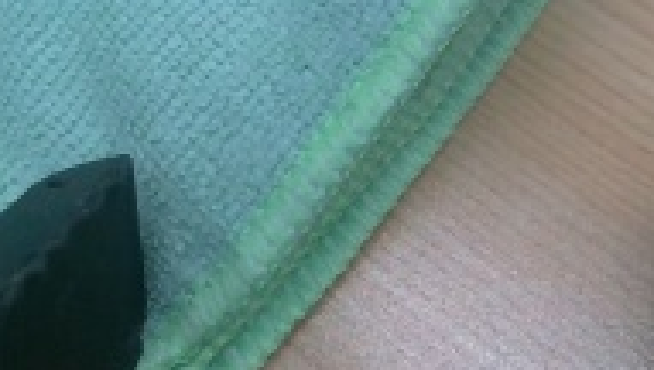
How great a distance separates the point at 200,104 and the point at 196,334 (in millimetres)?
27

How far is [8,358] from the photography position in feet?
0.209

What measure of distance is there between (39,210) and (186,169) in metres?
0.018

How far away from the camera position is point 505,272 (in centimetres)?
10.4

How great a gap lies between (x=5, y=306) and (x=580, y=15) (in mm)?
100

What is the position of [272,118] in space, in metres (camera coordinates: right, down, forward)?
(-0.006, -0.008, 0.089)

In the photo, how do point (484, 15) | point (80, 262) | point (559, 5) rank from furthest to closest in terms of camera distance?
point (559, 5), point (484, 15), point (80, 262)

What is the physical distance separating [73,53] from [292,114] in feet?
0.102

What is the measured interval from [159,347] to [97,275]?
0.54 inches

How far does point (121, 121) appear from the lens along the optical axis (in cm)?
9.4

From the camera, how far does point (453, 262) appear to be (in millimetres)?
105

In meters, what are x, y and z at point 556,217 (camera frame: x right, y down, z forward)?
(0.033, 0.005, 0.107)

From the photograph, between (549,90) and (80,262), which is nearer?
(80,262)

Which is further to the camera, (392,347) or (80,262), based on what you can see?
(392,347)

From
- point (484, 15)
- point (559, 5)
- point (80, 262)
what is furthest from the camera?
point (559, 5)

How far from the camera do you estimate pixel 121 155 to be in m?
0.090

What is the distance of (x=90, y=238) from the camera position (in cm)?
7.7

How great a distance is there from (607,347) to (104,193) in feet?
0.219

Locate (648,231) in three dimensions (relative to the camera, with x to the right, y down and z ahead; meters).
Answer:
(0.046, 0.007, 0.105)

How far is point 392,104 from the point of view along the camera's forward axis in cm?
8.7

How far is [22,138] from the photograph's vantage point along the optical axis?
97 millimetres

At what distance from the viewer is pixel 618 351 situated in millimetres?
98
